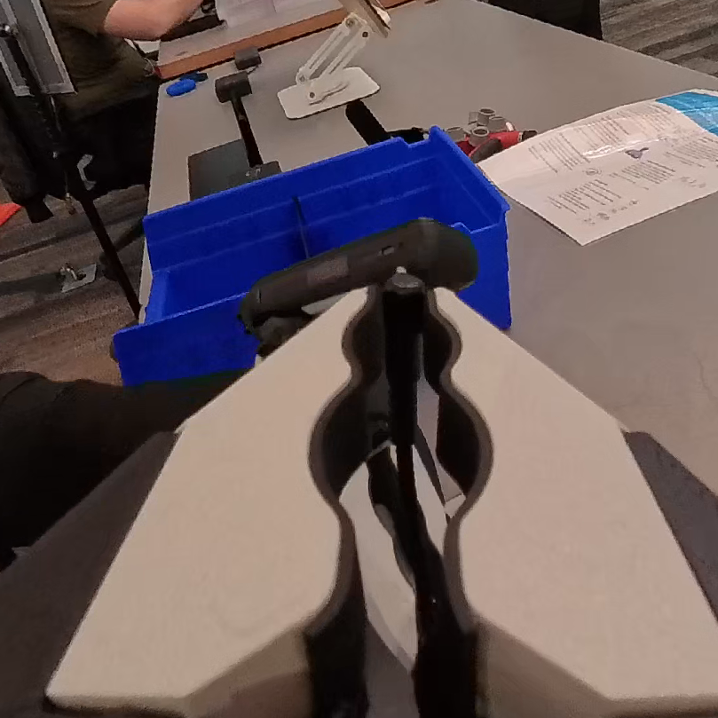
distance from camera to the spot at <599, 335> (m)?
0.506 m.

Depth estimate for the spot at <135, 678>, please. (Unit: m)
0.066 m.

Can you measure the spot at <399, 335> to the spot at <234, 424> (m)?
0.061 m.

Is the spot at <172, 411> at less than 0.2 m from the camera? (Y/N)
N.

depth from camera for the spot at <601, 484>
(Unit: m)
0.084 m.

